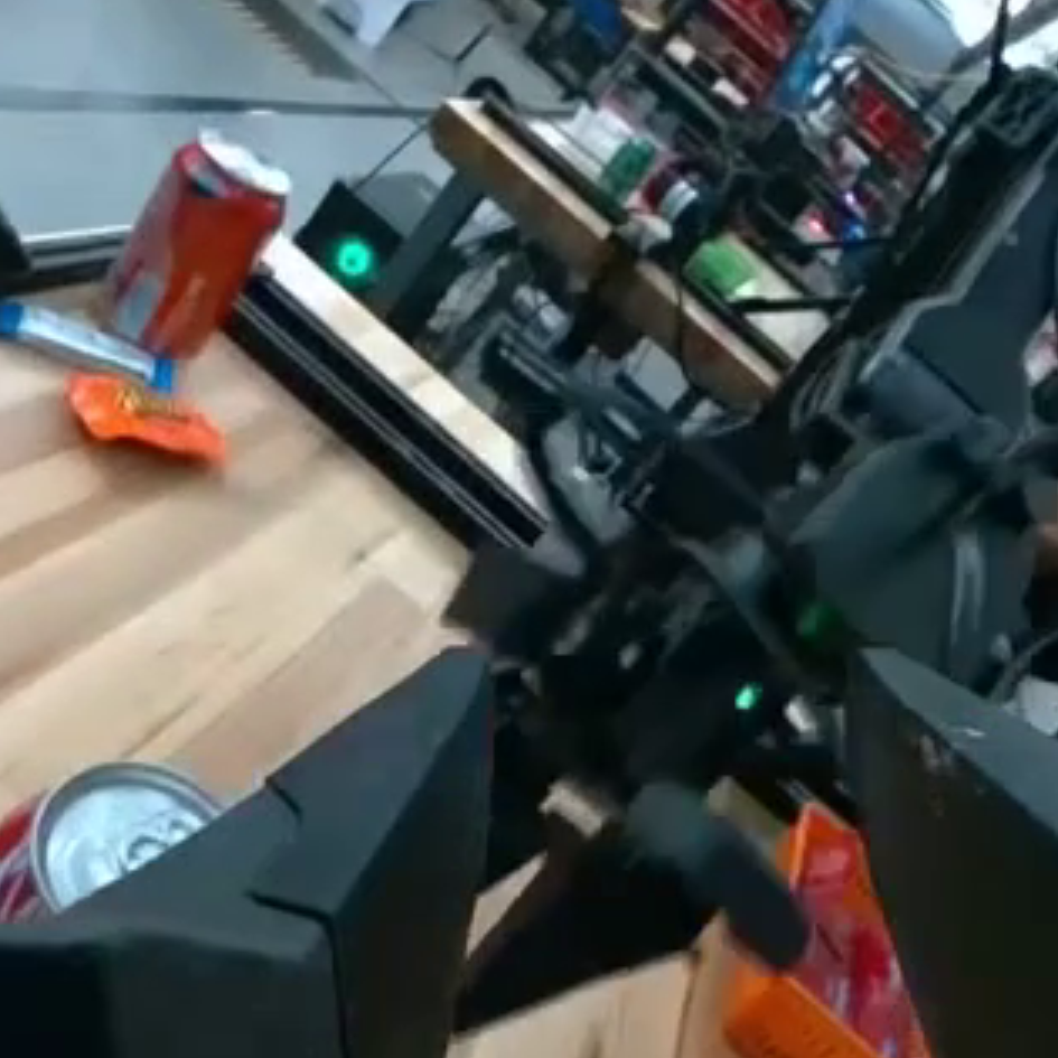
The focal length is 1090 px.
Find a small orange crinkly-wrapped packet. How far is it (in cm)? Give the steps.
Position in the image: (122, 411)
Edges: (68, 400), (219, 431)
Apparent size = sqrt((219 - 68)^2 + (431 - 400)^2) = 154 px
Real size: about 8.1 cm
Distance from the camera = focal length * real size / apparent size = 1090 * 8.1 / 154 = 57.3 cm
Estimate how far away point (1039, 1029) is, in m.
0.071
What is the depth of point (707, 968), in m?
0.555
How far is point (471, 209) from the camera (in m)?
1.748
